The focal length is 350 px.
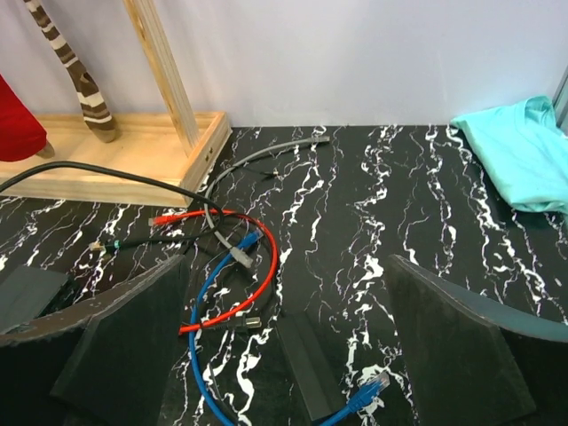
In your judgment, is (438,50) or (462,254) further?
(438,50)

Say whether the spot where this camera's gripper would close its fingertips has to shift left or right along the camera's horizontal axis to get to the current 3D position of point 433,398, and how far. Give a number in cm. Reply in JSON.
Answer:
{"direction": "right", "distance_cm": 4.4}

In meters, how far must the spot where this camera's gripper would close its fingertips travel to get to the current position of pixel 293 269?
0.343

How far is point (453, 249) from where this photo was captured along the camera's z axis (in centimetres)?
47.4

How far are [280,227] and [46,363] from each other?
48.4cm

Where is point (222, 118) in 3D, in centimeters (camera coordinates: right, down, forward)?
(-13.5, -20.4, 72.0)

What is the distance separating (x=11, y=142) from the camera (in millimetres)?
481

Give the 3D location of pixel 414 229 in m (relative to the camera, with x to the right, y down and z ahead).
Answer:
(0.186, 0.018, 0.507)

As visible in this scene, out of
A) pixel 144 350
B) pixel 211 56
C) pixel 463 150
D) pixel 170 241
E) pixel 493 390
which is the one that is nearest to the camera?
pixel 493 390

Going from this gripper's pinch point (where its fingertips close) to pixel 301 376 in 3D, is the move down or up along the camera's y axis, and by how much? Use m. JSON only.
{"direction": "down", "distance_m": 0.133}

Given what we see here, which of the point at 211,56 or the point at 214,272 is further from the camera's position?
the point at 211,56

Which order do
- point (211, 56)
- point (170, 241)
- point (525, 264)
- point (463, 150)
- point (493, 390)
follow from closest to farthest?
point (493, 390)
point (525, 264)
point (170, 241)
point (463, 150)
point (211, 56)

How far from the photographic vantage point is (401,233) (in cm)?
50.5

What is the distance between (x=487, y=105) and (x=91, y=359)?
73.5 centimetres

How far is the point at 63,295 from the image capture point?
0.490m

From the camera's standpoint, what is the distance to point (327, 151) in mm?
668

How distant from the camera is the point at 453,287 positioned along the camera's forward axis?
0.333 ft

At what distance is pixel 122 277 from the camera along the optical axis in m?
0.520

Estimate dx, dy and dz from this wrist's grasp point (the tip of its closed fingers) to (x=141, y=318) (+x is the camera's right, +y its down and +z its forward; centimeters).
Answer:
(-4.2, 1.1, -4.7)

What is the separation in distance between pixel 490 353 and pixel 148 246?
554mm

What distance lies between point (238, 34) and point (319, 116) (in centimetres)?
22.0

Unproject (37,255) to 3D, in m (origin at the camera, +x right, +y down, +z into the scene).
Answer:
(-0.419, 0.064, 0.577)

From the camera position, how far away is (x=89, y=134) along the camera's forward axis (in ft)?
2.733

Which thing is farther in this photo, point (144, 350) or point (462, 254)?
point (462, 254)

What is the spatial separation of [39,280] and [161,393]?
1.643 ft

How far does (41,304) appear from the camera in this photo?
0.472 meters

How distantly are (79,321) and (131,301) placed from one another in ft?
0.069
